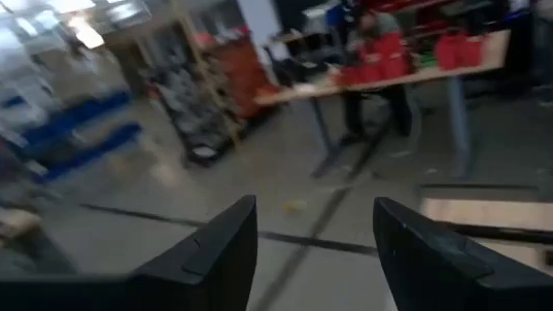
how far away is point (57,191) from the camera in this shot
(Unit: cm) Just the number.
459.9

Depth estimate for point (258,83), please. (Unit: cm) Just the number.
499.0

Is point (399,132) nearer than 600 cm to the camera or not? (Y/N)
Y

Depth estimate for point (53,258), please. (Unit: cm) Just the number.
223.3

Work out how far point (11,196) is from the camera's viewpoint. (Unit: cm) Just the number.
406.4

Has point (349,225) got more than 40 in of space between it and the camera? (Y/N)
Y

